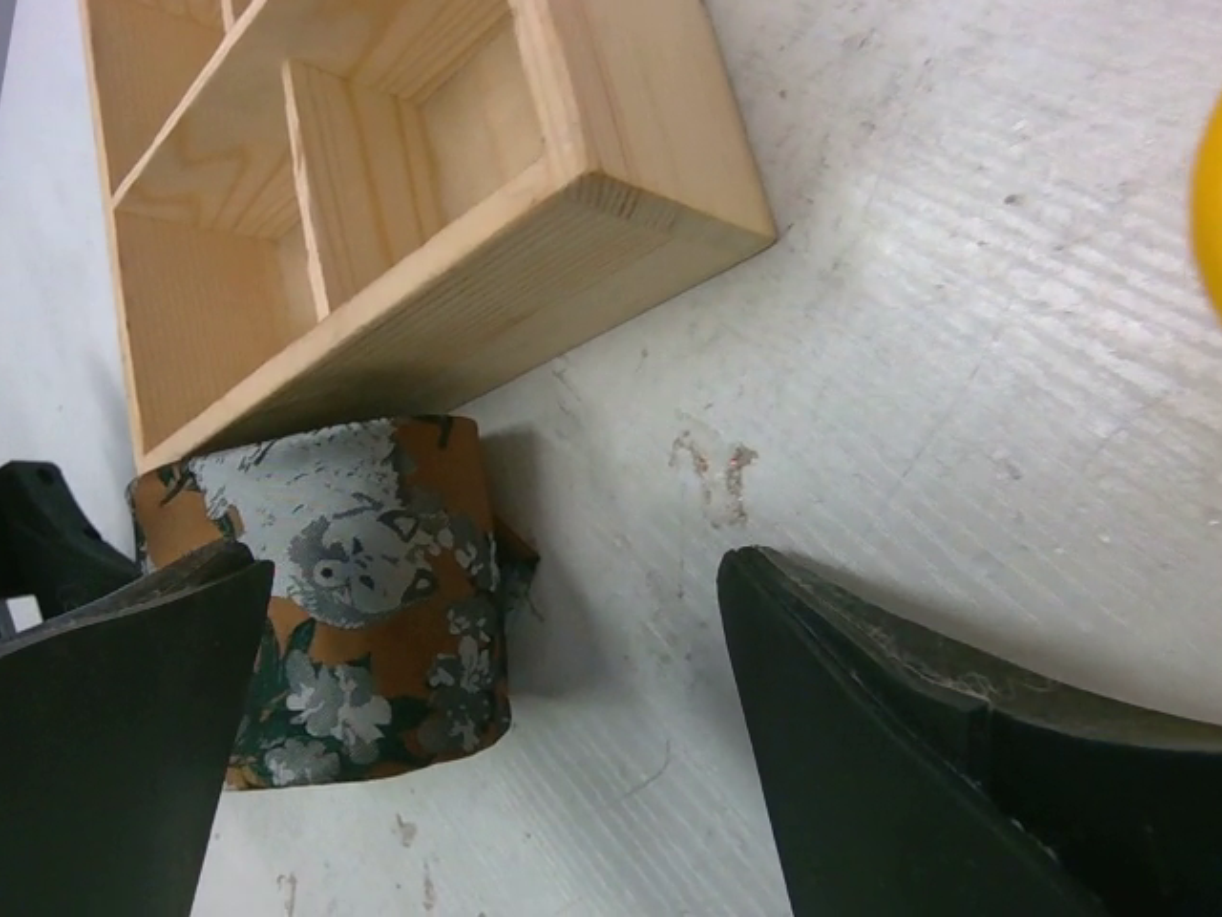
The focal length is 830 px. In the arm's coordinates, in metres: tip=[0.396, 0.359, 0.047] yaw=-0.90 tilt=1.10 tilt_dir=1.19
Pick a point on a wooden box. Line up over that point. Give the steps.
Wooden box: pixel (426, 180)
Where the gripper would land: (610, 546)
Offset right in the image ≈ -0.049 m
Offset up in the image ≈ 0.088 m
Image right, in the arm's axes = (cos(yaw), sin(yaw)) = (cos(-0.90), sin(-0.90)) = (0.622, -0.783)
Image up, in the arm's axes = (-sin(yaw), cos(yaw)) = (0.783, 0.622)
Move = offset right · image right + offset up · image up = -0.049 · (0.622, -0.783) + 0.088 · (0.783, 0.622) = (0.038, 0.093) m
New position = tip + move = (0.396, 0.359) + (0.038, 0.093) = (0.434, 0.452) m
Distance to move = √(0.038² + 0.093²) = 0.100 m
Lined up already (within 0.02 m)? 0.100 ≥ 0.02, so no
